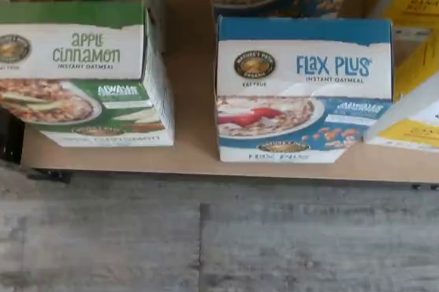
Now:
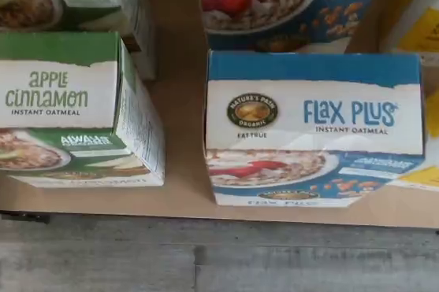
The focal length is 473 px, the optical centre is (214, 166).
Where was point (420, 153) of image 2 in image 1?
[389, 97]
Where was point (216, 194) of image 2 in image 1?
[221, 147]
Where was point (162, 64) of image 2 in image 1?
[171, 39]
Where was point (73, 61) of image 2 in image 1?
[108, 25]
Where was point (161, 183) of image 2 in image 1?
[171, 143]
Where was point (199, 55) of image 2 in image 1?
[204, 31]
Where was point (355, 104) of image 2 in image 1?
[337, 59]
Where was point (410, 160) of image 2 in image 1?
[381, 103]
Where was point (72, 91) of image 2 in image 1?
[107, 49]
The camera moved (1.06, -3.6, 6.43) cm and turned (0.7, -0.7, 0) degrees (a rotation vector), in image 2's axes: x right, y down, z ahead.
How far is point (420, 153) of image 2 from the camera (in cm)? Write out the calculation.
In image 1: (389, 97)
Lens distortion: small
With the camera's turn undone = (389, 97) rotated by (-0.7, 0.7, 0) degrees = (395, 103)
Parallax in y = 103 − 153 = -50 px
Pixels from centre = 103 − 166 = -63 px
Depth = (focal length × move down − pixels from centre × move ahead) ÷ parallax = (473 × (-3.6) − (-63) × 6.43) ÷ (-50) = (-1702.8 − (-405.09)) ÷ (-50) = -1297.71 ÷ (-50) = 26.0 cm
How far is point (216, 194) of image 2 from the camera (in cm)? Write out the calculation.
In image 1: (221, 147)
Lens distortion: small
With the camera's turn undone = (221, 147) rotated by (-0.7, 0.7, 0) degrees = (227, 153)
Parallax in y = 153 − 194 = -41 px
Pixels from centre = 153 − 166 = -13 px
Depth = (focal length × move down − pixels from centre × move ahead) ÷ parallax = (473 × (-3.6) − (-13) × 6.43) ÷ (-41) = (-1702.8 − (-83.59)) ÷ (-41) = -1619.21 ÷ (-41) = 39.5 cm
